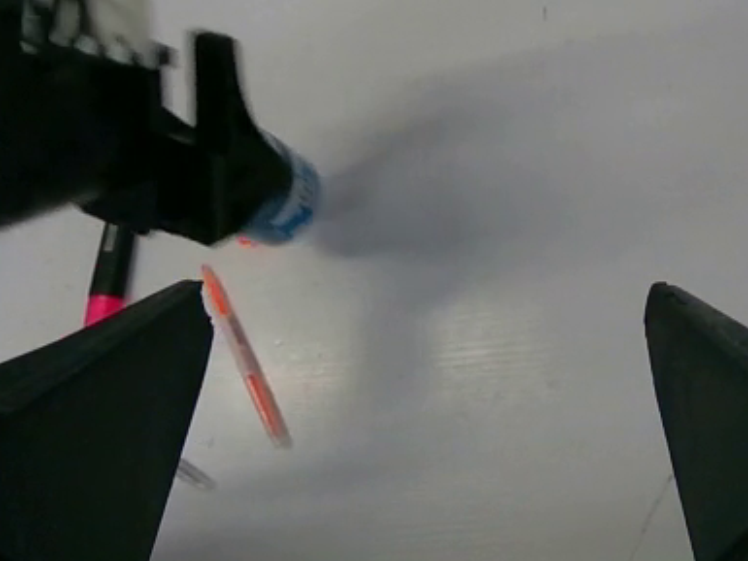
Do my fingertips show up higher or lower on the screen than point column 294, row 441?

Higher.

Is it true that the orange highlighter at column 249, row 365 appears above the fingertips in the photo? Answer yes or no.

No.

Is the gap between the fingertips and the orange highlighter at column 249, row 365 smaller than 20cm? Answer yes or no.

No.

